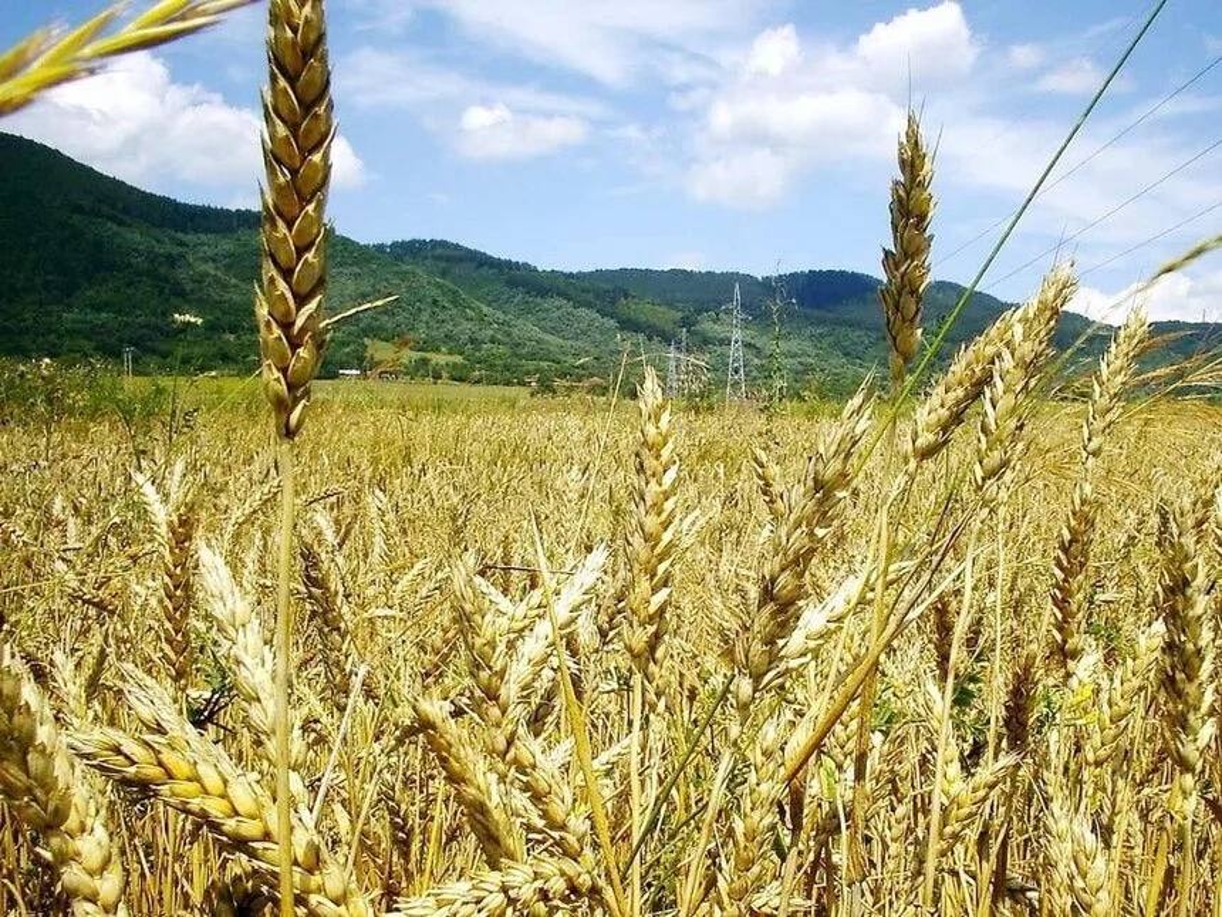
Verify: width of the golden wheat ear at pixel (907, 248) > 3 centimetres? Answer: No
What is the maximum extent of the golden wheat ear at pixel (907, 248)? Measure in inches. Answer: 3 inches
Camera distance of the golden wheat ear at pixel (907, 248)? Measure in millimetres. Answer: 405 millimetres
